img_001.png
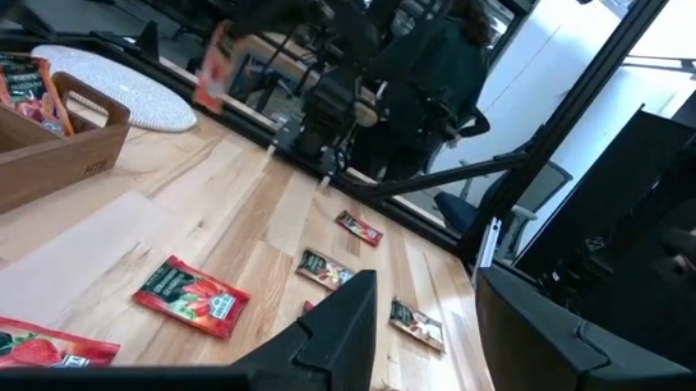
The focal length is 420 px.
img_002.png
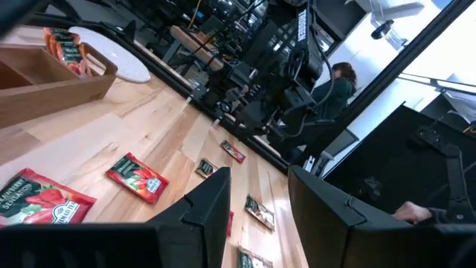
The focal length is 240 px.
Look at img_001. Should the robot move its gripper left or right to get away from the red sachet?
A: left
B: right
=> B
